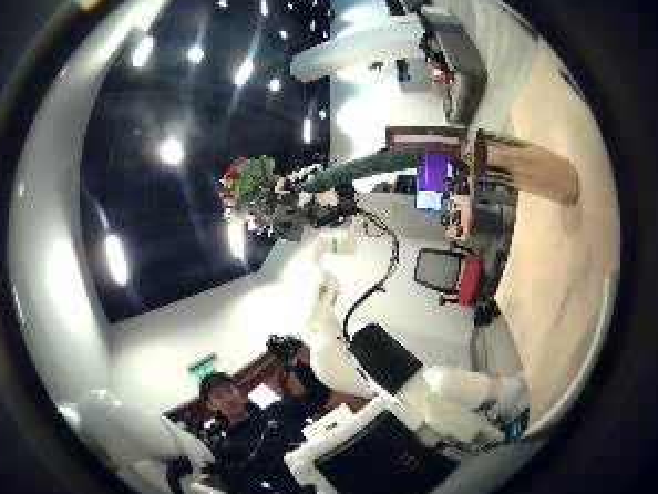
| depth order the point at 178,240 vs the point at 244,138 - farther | The point at 244,138 |
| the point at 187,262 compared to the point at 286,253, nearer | The point at 187,262 |
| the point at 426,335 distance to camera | 5.6 ft |
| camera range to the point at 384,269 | 7.6 ft |
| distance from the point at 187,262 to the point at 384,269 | 9.7 ft |
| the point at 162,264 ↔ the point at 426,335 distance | 11.8 ft |
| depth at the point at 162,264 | 5.6 ft |
